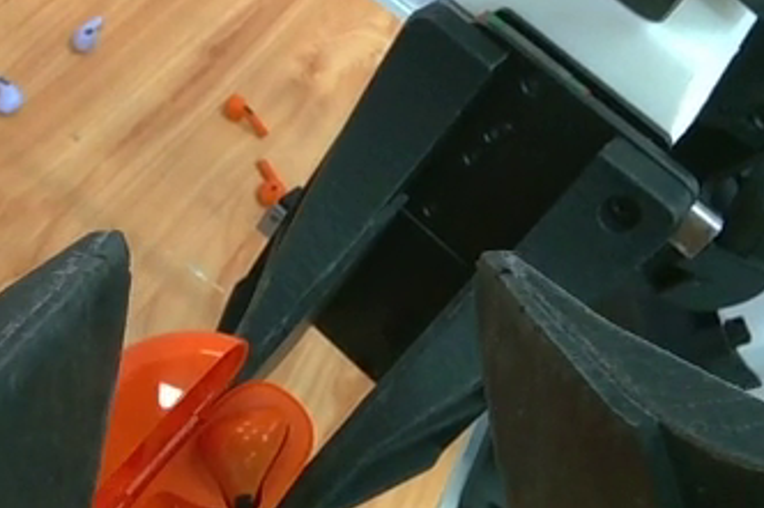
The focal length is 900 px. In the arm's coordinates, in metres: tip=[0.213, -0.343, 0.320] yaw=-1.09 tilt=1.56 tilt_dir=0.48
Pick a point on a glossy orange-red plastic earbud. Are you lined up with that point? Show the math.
Glossy orange-red plastic earbud: at (242, 444)
Where the gripper would land, going straight down: (241, 328)
Gap right in the picture ≈ 0.004 m
Gap up in the picture ≈ -0.021 m
Picture right, in the arm's axes = (cos(yaw), sin(yaw)) = (cos(-1.09), sin(-1.09)) = (0.462, -0.887)
Picture up, in the arm's axes = (-sin(yaw), cos(yaw)) = (0.887, 0.462)
Move = gap right × picture right + gap up × picture up = 0.004 × (0.462, -0.887) + (-0.021) × (0.887, 0.462) = (-0.017, -0.013) m
New position = tip + move = (0.213, -0.343) + (-0.017, -0.013) = (0.196, -0.356) m
Distance to move = √((-0.017)² + (-0.013)²) = 0.021 m
Lined up (within 0.02 m)? 0.021 ≥ 0.02, so no
